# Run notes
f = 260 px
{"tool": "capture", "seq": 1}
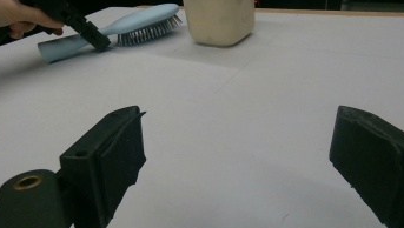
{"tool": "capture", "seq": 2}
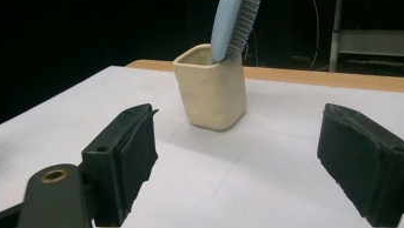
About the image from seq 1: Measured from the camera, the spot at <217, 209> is 15.2 cm away.
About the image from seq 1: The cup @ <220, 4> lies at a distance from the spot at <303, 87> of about 15.2 cm.
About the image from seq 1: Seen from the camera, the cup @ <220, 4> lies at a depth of 31.6 cm.
